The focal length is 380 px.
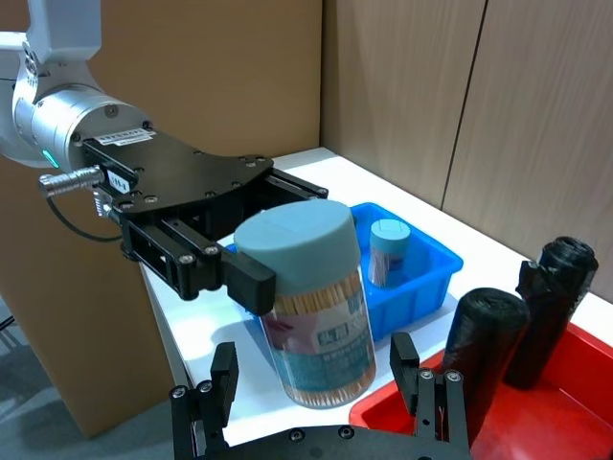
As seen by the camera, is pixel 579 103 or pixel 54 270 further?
pixel 54 270

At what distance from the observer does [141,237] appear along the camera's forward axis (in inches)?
6.08

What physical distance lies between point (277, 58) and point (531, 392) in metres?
0.709

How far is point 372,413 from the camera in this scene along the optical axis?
0.952 ft

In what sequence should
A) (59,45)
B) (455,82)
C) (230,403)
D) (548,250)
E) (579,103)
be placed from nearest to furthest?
(230,403), (59,45), (548,250), (579,103), (455,82)

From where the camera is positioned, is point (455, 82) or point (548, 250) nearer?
point (548, 250)

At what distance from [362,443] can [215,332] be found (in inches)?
14.03

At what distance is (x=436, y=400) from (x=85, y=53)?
253 mm

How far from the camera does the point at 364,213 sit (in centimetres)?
55.3

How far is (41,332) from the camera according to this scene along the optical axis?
2.521 feet

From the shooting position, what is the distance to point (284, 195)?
7.81 inches

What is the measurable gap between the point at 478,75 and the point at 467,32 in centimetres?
6.3

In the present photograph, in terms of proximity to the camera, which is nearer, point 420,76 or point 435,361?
point 435,361

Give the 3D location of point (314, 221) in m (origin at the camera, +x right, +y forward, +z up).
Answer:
(0.004, 0.148, 0.003)

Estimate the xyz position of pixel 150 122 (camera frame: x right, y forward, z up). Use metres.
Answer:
(-0.098, 0.238, 0.069)

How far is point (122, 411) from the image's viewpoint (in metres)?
1.001

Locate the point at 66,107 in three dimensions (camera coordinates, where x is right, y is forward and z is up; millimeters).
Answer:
(-137, 214, 70)

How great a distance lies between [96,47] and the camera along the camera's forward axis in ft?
0.706

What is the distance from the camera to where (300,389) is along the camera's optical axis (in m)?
0.162

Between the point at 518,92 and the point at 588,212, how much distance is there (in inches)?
7.23

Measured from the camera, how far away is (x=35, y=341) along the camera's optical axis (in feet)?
2.533

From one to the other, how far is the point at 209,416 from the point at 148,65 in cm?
67.0

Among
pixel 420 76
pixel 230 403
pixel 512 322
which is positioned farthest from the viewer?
pixel 420 76
